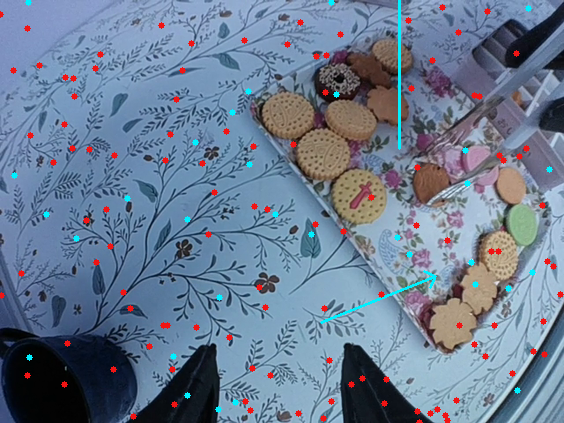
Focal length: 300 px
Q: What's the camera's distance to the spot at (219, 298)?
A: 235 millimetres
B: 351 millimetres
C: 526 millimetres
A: A
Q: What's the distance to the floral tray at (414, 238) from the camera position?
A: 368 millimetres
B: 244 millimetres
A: B
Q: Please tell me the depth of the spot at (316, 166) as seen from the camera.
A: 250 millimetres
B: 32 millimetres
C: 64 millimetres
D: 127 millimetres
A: A
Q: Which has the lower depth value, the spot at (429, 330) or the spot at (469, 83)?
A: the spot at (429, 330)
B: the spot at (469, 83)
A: A
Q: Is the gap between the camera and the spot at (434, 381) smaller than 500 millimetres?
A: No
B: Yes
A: B
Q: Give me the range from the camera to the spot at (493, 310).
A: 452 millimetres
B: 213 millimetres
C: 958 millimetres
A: B
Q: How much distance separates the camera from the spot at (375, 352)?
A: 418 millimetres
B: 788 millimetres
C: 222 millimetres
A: C
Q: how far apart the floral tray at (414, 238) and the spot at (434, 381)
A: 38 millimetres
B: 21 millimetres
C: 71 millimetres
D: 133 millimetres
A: D
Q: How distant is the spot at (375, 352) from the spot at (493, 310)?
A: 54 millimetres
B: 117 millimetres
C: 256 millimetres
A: B
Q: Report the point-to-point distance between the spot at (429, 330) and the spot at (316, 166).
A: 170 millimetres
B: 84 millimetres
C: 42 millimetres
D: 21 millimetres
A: A
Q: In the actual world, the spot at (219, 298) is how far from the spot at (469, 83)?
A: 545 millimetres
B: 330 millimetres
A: B
